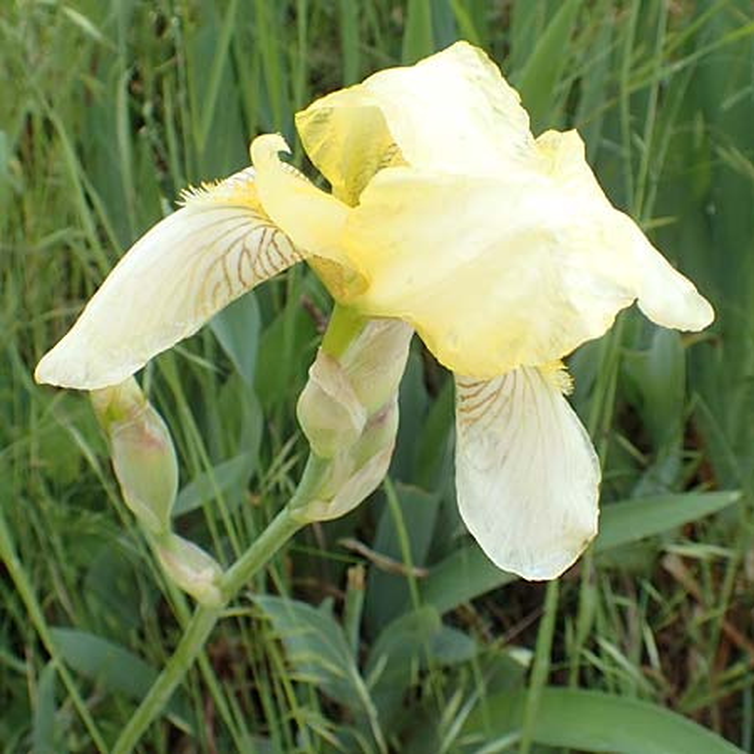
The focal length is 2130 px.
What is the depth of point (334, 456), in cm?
41.1
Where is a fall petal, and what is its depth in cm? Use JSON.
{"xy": [170, 285], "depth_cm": 39.4}
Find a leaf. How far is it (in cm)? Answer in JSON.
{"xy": [614, 535], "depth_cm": 54.7}
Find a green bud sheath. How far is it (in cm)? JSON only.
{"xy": [351, 413], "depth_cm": 40.0}
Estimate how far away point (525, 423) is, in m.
0.41
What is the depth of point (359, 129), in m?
0.40
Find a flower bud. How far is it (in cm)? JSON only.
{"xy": [139, 453], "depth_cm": 44.0}
